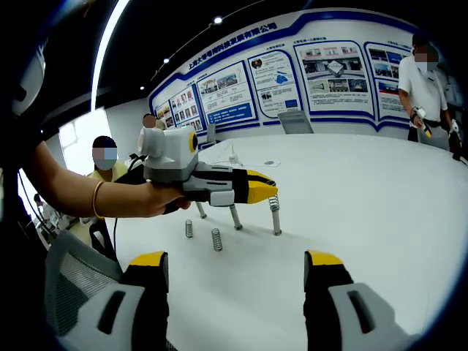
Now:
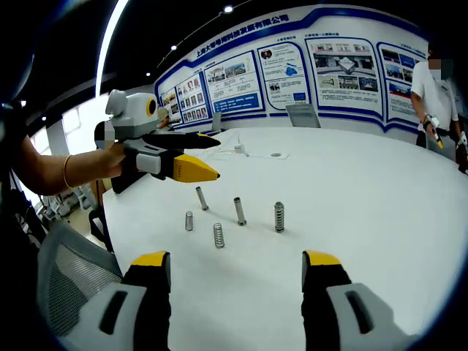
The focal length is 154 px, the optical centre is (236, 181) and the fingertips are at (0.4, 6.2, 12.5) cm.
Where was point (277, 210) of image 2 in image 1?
[274, 215]
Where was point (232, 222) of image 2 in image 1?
[230, 227]
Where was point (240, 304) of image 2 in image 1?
[239, 302]
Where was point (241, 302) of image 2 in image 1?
[241, 300]
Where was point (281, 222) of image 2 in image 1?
[278, 226]
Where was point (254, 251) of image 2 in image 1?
[251, 252]
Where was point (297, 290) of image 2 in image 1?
[299, 290]
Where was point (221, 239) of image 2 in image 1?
[219, 243]
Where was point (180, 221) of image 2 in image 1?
[181, 229]
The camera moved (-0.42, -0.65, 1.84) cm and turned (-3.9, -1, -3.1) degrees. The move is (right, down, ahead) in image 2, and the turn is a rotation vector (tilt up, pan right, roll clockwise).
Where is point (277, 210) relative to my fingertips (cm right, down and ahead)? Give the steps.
Same point in image 1: (274, 215)
Lens distortion: small
Corrected for the turn = (274, 215) rotated by (3.9, 1, 3.1) degrees = (275, 206)
Shift in y = 206 - 210 = -4 px, too small to triangulate
Depth: about 22.9 cm
Right of the camera: about 6.3 cm
Down from the camera: about 4.6 cm
From the fingertips = (right, down, depth) - fingertips = (6.3, 4.6, 22.9) - (0.4, 6.2, 12.5) = (5.9, -1.6, 10.4) cm
Between the fingers? no
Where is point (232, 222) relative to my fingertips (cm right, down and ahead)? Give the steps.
Same point in image 1: (230, 227)
Lens distortion: small
Corrected for the turn = (230, 227) rotated by (3.9, 1, 3.1) degrees = (231, 215)
Shift in y = 215 - 222 = -7 px, too small to triangulate
Depth: about 29.5 cm
Right of the camera: about -0.7 cm
Down from the camera: about 8.2 cm
From the fingertips = (right, down, depth) - fingertips = (-0.7, 8.2, 29.5) - (0.4, 6.2, 12.5) = (-1.1, 2.0, 17.0) cm
Between the fingers? no
